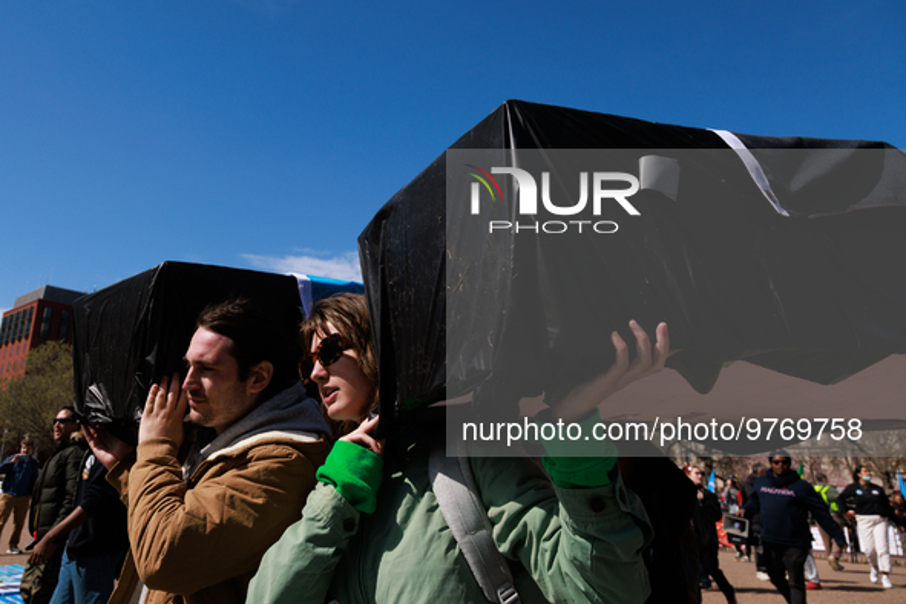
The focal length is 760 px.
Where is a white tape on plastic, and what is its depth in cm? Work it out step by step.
Pixel: (751, 169)
Edge pixels: (724, 131), (787, 215)
Size in the image = sqrt((787 - 724)^2 + (215 - 131)^2) = 105 px
True size: about 30.4 cm
Depth = focal length * true size / size in the image = 760 * 30.4 / 105 = 220.0 cm
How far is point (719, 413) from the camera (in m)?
2.58
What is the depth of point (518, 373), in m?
2.17
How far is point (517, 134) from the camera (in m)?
2.23
